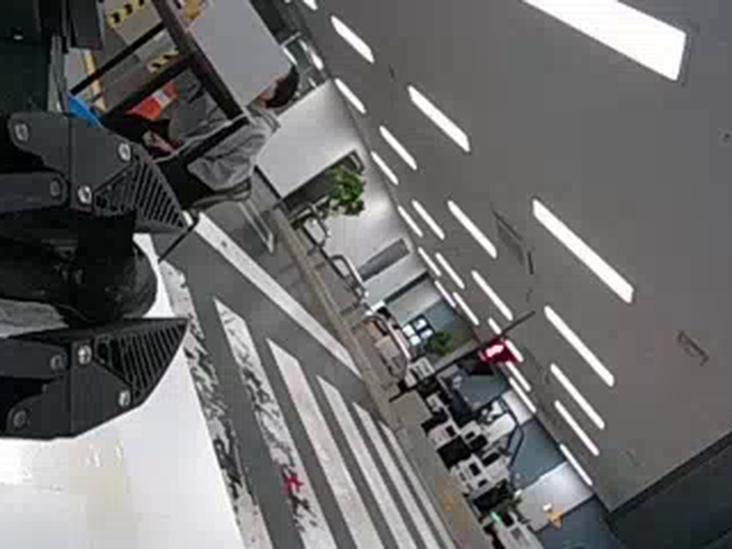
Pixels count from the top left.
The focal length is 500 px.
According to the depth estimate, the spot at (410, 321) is 8.19 m from the camera.
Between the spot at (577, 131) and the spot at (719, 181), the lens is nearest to the spot at (719, 181).
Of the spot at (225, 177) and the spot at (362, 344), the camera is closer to the spot at (225, 177).
